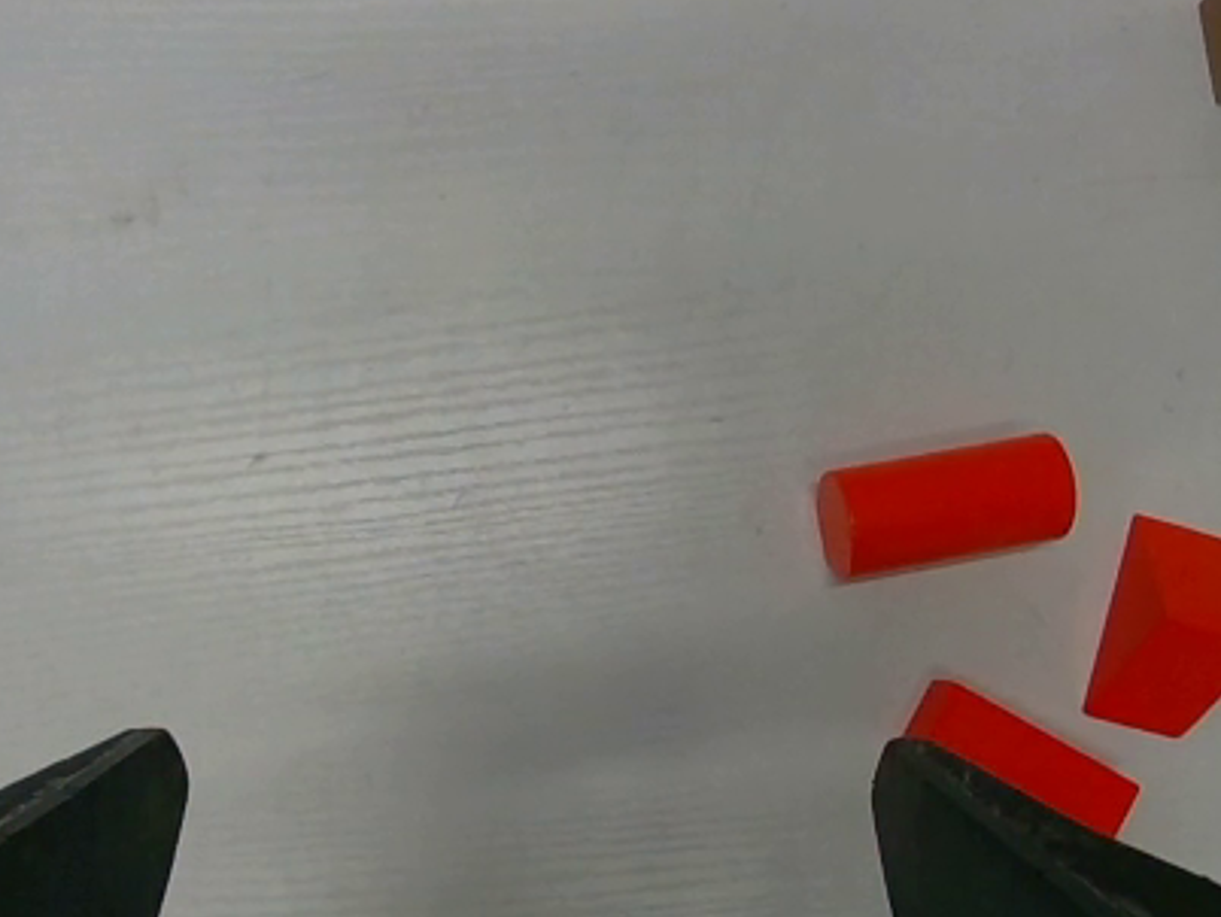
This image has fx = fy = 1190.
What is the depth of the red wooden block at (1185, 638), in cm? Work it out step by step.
Actual size ≈ 4.8 cm
Opposite edges: (1161, 734), (1213, 534)
Apparent size = √((1213 - 1161)² + (734 - 534)²) = 207 px
Distance = focal length × actual size / apparent size = 1190 × 4.8 / 207 = 27.6 cm
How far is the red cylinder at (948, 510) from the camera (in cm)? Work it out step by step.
Actual size ≈ 2.2 cm
Opposite edges: (938, 454), (957, 555)
Apparent size = √((957 - 938)² + (555 - 454)²) = 103 px
Distance = focal length × actual size / apparent size = 1190 × 2.2 / 103 = 25.4 cm
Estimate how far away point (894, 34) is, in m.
0.268
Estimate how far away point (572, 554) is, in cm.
26.7
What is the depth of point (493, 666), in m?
0.266
